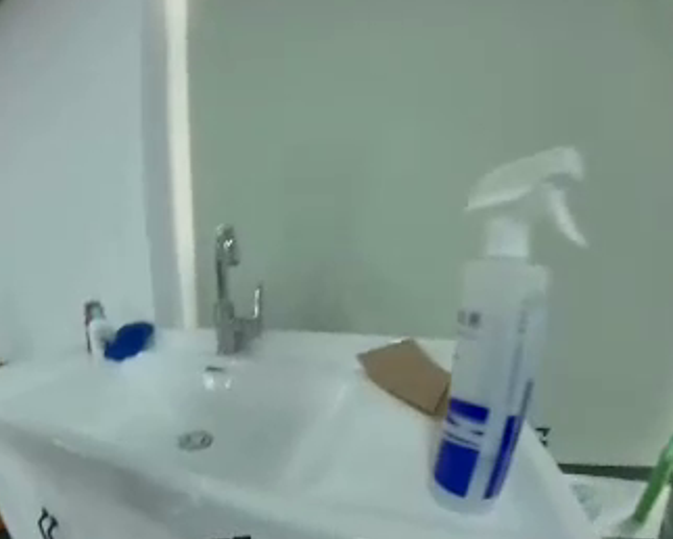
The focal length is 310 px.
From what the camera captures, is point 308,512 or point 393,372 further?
point 393,372

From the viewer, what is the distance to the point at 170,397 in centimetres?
52.5

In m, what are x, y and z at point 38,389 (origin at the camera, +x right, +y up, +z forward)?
(-0.580, -0.196, 0.406)

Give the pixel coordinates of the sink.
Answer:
[276, 433]

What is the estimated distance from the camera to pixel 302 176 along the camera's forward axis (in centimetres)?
86.9

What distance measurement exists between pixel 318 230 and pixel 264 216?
15.8cm

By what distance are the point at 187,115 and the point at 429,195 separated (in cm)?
73.3

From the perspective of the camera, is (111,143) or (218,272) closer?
(218,272)

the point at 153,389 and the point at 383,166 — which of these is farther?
the point at 383,166

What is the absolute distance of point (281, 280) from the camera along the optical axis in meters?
0.878

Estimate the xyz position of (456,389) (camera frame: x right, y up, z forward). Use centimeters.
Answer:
(9.3, -8.3, 22.8)

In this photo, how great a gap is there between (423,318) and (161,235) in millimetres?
730

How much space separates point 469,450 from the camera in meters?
0.208

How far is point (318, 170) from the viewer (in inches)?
33.92

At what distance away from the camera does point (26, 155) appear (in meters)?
0.882

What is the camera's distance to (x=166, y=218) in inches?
32.96

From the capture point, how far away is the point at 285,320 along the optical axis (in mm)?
874

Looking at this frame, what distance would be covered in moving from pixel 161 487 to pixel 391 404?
339 mm
